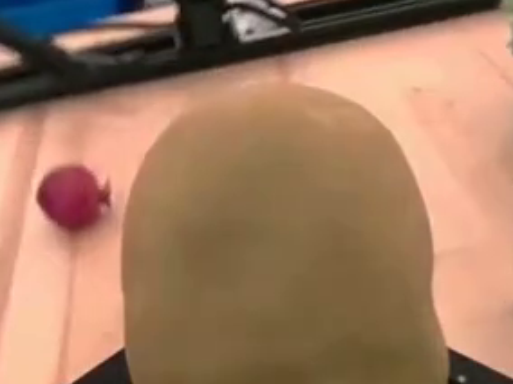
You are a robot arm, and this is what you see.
1. What's the grasp width for the red ball at 74,197? (in centimetres)
Close to 4.9 centimeters.
2. Please compare the red ball at 74,197 and the blue crate at 69,8 and say which is nearer to the camera.
Should be the red ball.
